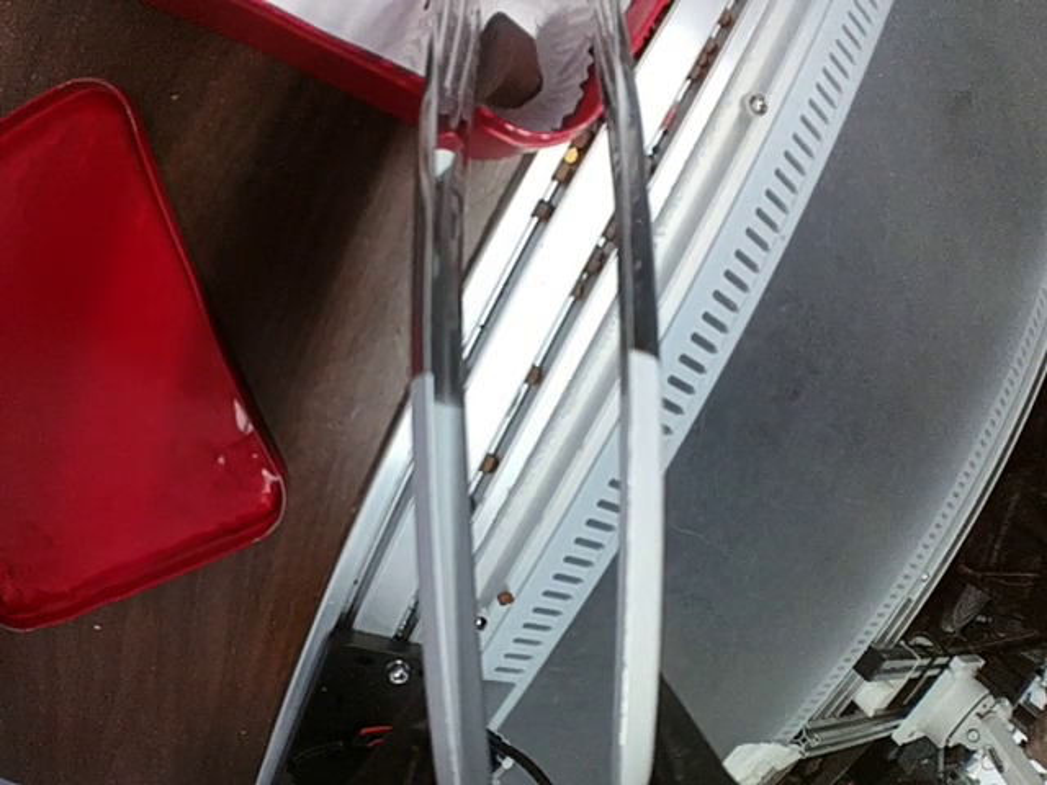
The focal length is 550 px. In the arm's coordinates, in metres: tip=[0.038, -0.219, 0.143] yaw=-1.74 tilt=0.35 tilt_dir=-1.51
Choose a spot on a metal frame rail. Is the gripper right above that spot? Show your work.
Metal frame rail: at (687, 327)
Where the gripper would land: (427, 431)
Gap right in the picture ≈ 0.116 m
Gap up in the picture ≈ 0.034 m
Picture right, in the arm's axes = (cos(yaw), sin(yaw)) = (cos(-1.74), sin(-1.74)) = (-0.168, -0.986)
Picture up, in the arm's axes = (-sin(yaw), cos(yaw)) = (0.986, -0.168)
Move = gap right × picture right + gap up × picture up = 0.116 × (-0.168, -0.986) + 0.034 × (0.986, -0.168) = (0.014, -0.120) m
New position = tip + move = (0.038, -0.219) + (0.014, -0.120) = (0.052, -0.339) m
Distance to move = √(0.014² + (-0.120)²) = 0.121 m
Lined up (within 0.02 m)? 0.121 ≥ 0.02, so no
